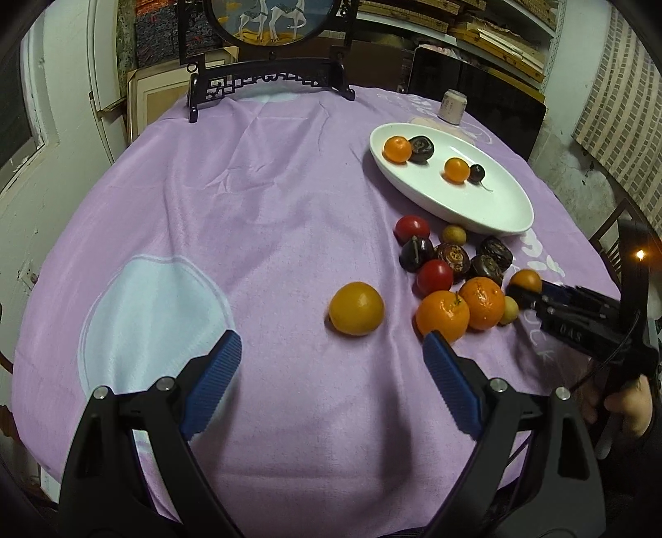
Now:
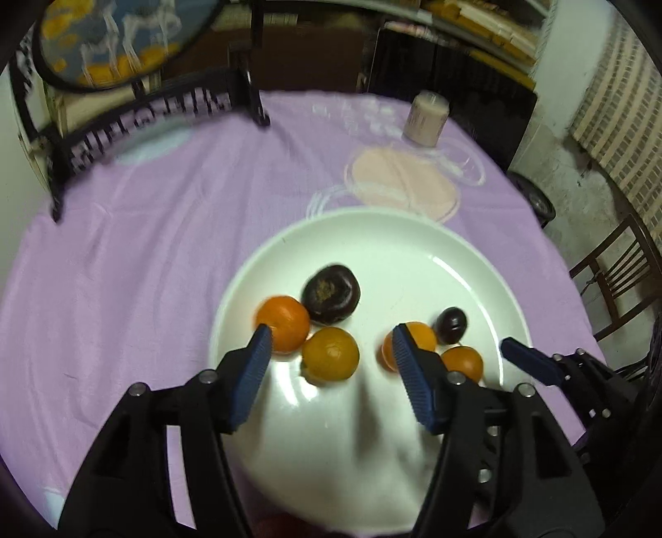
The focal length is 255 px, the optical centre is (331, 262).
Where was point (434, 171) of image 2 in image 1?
[459, 132]
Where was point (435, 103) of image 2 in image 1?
[458, 95]
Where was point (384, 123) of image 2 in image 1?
[425, 109]
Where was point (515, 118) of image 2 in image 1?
[527, 127]
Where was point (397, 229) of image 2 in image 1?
[442, 138]
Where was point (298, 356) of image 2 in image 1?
[404, 166]
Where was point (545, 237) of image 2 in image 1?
[536, 176]
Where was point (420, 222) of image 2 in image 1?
[454, 137]
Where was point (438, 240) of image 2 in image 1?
[464, 146]
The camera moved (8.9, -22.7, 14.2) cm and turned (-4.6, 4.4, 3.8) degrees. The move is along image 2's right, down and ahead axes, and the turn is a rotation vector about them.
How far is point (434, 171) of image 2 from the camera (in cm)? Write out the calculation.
Same point in image 1: (459, 132)
Lens distortion: too large to triangulate
Depth by eye ≈ 34.2 cm
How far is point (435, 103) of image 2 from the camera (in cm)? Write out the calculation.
Same point in image 1: (458, 95)
Lens distortion: too large to triangulate
Depth by eye ≈ 33.2 cm
